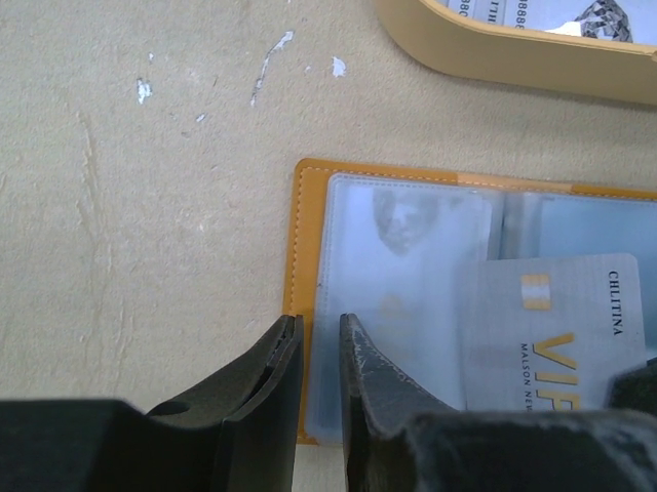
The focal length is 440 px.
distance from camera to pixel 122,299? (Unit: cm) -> 16.4
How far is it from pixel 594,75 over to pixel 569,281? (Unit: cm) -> 6.4
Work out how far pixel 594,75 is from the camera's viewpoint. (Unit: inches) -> 5.2
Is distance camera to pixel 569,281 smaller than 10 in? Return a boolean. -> True
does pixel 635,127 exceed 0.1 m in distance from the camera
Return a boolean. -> True
